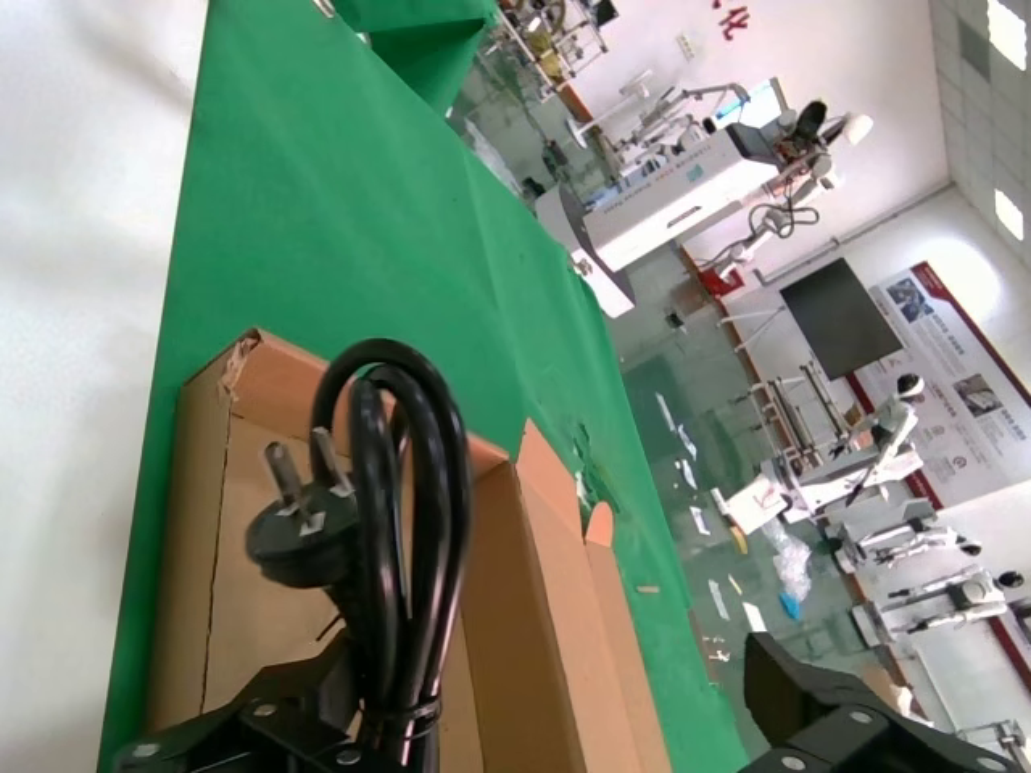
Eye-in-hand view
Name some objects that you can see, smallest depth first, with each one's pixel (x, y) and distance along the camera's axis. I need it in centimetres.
1. brown cardboard box: [545, 672]; 31.7 cm
2. white robot: [708, 181]; 278.3 cm
3. white robot: [777, 490]; 387.2 cm
4. clear plastic bag: [790, 562]; 433.0 cm
5. white robot: [973, 595]; 523.4 cm
6. white poster board: [972, 434]; 531.1 cm
7. white robot: [933, 538]; 543.4 cm
8. black monitor screen: [844, 329]; 576.9 cm

